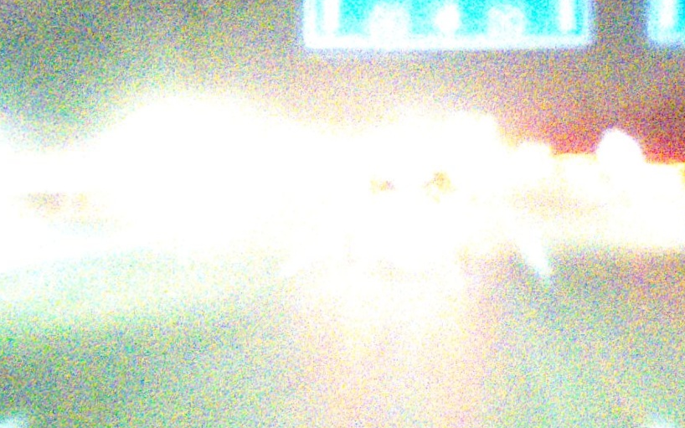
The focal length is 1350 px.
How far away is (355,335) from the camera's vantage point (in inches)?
480

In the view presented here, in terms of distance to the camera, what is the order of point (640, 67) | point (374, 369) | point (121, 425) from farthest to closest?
1. point (640, 67)
2. point (374, 369)
3. point (121, 425)

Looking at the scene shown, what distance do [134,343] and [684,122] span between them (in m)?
34.3

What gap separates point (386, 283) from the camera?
16.3m

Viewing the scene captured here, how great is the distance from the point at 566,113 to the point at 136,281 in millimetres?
28294

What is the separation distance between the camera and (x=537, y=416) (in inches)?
326

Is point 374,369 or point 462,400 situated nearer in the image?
point 462,400

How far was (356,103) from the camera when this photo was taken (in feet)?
144

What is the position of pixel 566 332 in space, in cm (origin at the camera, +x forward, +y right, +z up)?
(1224, 204, -104)

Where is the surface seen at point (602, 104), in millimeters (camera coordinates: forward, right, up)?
(43357, 8435, 3398)

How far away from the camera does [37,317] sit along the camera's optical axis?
13.5 m

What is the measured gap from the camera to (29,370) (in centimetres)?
1029

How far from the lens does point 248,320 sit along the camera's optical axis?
13117 mm

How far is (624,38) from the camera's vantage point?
43.1m

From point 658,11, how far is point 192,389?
36117 mm

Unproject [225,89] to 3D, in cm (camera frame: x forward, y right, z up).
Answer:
(4416, -374, 386)

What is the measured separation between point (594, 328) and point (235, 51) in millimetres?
32406

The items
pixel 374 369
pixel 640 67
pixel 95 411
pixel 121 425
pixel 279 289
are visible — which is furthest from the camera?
pixel 640 67

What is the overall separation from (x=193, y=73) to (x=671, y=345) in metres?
34.4

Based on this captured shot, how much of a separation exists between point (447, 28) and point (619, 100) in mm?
6014

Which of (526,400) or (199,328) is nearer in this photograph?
(526,400)

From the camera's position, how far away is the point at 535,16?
142ft

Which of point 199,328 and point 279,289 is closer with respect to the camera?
point 199,328
